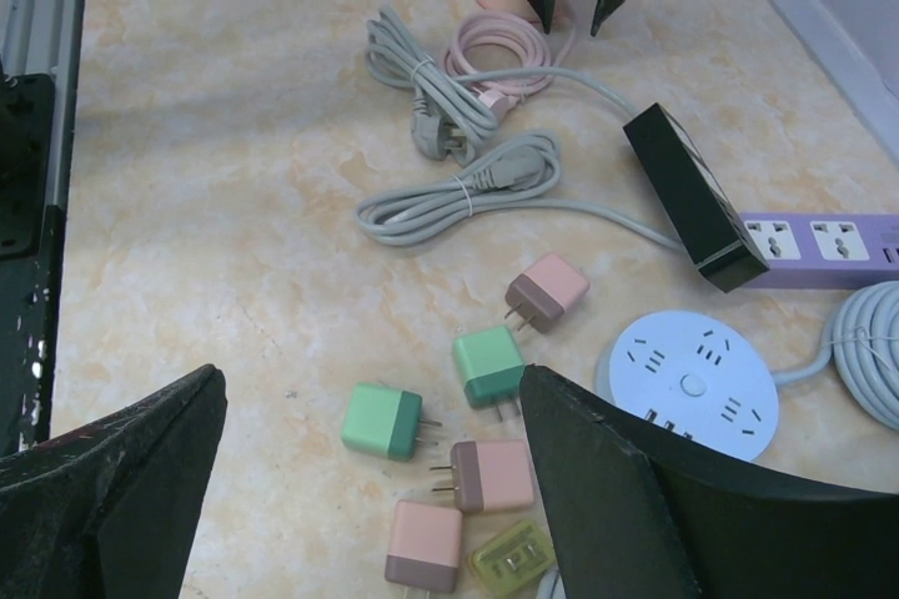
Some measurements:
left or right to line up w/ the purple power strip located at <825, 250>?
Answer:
right
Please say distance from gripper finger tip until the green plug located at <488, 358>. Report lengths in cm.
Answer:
22.0 centimeters
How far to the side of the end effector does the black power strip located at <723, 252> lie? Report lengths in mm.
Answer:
224 millimeters right
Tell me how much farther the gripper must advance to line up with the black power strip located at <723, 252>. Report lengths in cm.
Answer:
17.3 centimeters
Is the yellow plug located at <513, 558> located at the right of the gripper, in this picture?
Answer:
yes
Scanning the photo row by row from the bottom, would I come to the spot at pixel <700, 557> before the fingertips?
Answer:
yes
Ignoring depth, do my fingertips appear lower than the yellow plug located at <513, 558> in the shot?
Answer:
no
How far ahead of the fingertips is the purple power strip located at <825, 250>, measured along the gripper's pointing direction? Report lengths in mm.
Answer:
200 millimeters
